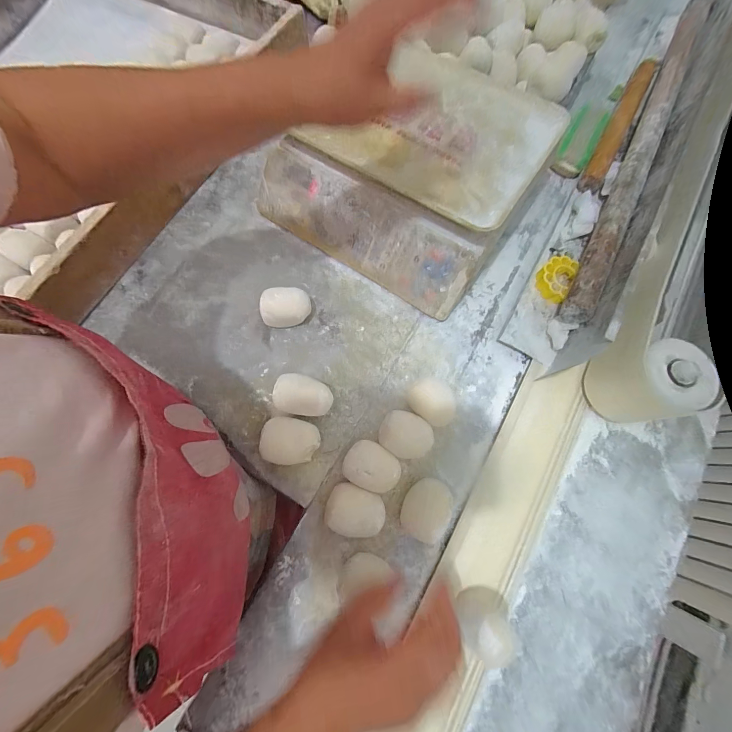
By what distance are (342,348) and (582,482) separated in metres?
0.34

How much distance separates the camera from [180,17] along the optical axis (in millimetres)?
613

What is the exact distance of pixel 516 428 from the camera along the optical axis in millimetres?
397

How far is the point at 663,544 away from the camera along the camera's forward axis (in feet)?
1.20

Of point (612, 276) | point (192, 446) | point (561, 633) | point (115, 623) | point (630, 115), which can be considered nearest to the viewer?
point (115, 623)

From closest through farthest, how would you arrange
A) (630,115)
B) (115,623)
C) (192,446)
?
(115,623) → (192,446) → (630,115)

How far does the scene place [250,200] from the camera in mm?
497

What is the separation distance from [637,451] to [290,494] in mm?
437

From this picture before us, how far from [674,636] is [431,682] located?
120.9 cm

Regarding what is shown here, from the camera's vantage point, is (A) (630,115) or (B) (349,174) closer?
(B) (349,174)

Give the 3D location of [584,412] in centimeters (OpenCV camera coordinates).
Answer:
(28.0, 6.0, 40.0)

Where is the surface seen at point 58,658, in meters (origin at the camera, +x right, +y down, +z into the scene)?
(-0.142, 0.136, 0.145)

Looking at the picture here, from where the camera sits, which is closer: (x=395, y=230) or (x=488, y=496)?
(x=488, y=496)

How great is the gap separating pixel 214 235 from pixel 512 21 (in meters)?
0.60

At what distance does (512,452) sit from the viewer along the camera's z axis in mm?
387

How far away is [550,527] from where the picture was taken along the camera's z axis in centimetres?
37.0

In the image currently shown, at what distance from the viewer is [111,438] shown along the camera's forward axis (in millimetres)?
217

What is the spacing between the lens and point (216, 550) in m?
0.24

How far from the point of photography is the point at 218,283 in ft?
1.52

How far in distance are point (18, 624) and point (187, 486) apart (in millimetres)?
117

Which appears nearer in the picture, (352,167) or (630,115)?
(352,167)

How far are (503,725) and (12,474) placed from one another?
1.551 ft

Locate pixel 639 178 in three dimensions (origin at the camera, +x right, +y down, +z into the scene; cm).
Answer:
(38.8, -26.5, 44.3)
